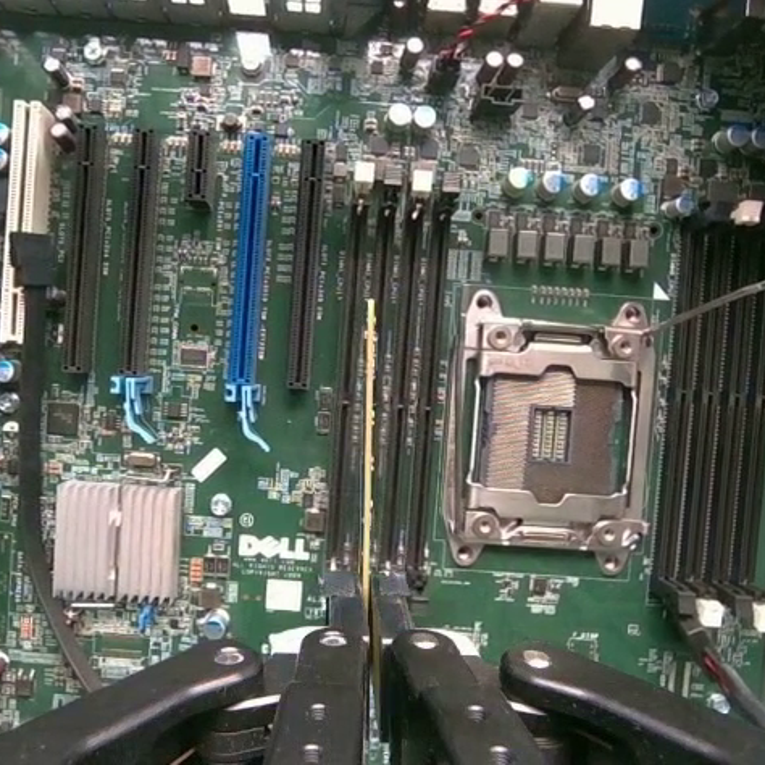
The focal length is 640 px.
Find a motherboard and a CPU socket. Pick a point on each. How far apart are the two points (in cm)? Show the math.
Motherboard: at (244, 196), depth ~ 22.5 cm
CPU socket: at (549, 418), depth ~ 23.6 cm
Gap across the image ~ 13.7 cm
Depth gap = 23.6 - 22.5 = 1.1 cm
Distance = sqrt(gap across the image**2 + depth gap**2) = sqrt(13.7**2 + 1.1**2) = 13.7 cm
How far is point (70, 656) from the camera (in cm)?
22.8
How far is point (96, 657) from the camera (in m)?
0.239
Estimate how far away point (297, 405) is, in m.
0.237
